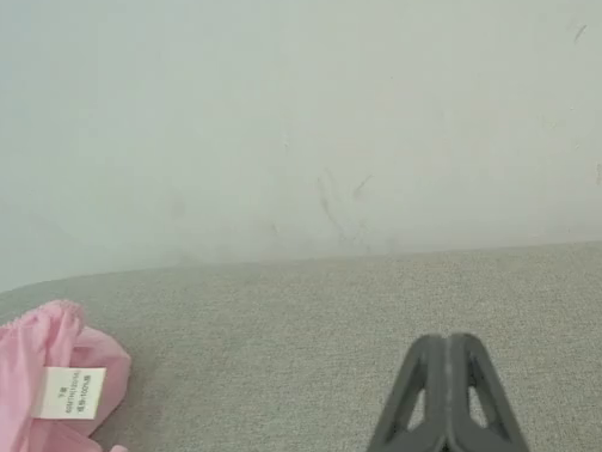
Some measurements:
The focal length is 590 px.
Give the depth of the point at column 280, row 410 relative to the camera. No need to be exact. Spell it out.
=> three hundred five millimetres
Please verify whether the lens is less than 200 millimetres from the point at column 374, row 319. (yes/no)
=> no
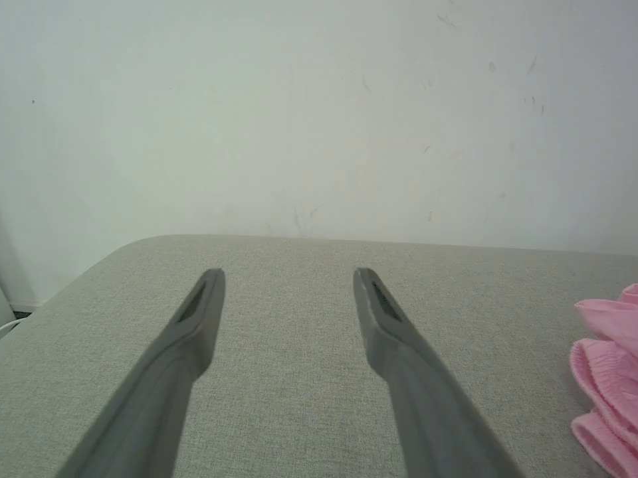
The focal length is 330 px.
Give the depth of the point at column 615, row 365 relative to the camera. No need to be exact. Spell it out.
=> two hundred twenty-seven millimetres
Please verify whether the lens is less than 100 millimetres from the point at column 170, row 343. (yes/no)
=> yes
